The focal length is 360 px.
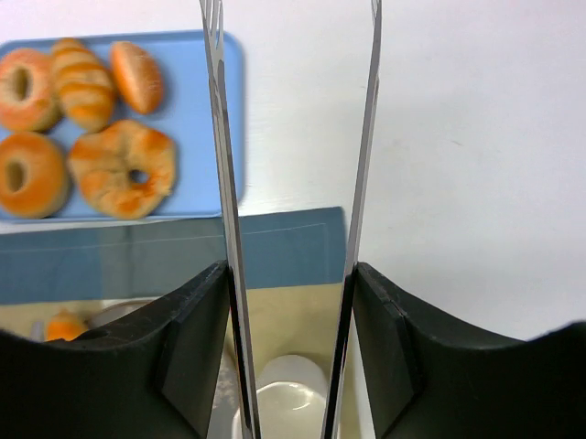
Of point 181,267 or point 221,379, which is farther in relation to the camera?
point 181,267

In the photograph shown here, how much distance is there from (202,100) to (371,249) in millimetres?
255

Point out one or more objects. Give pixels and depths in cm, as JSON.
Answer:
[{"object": "bread", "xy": [67, 324], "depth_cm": 35.7}]

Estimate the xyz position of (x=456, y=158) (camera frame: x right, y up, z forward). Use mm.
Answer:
(183, 65, 394)

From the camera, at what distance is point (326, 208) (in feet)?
1.299

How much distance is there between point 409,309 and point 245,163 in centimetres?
33.6

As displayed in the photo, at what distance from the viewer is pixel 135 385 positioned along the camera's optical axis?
0.062 meters

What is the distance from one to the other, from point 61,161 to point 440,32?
17.81 inches

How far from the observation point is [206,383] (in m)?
0.109

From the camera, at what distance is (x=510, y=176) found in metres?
0.389

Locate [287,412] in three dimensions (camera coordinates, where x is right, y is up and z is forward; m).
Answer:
(-0.002, -0.151, 0.278)

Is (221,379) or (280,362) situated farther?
(221,379)

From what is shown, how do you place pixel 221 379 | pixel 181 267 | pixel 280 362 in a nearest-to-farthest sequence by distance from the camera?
pixel 280 362 → pixel 221 379 → pixel 181 267

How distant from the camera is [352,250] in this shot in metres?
0.387

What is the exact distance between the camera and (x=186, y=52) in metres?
0.421

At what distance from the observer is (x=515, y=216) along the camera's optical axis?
385 mm

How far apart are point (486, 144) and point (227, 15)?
334 millimetres

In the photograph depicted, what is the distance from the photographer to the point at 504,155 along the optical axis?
1.285 ft
